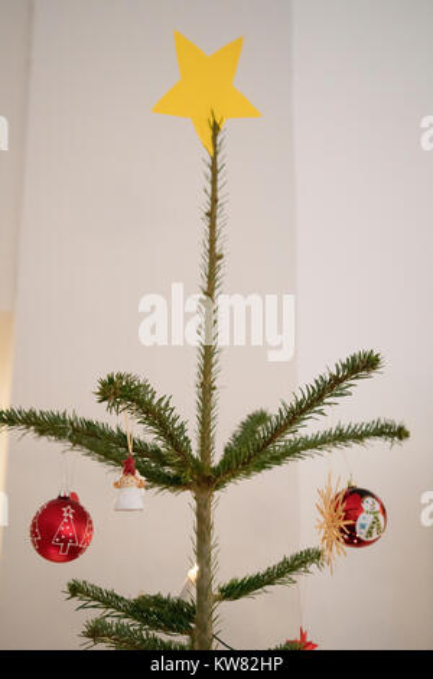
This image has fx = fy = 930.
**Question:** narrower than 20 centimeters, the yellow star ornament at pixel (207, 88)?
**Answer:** Yep

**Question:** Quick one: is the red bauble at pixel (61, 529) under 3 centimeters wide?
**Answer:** Nope

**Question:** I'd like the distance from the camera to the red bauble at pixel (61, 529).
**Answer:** Roughly 85.8 centimeters.

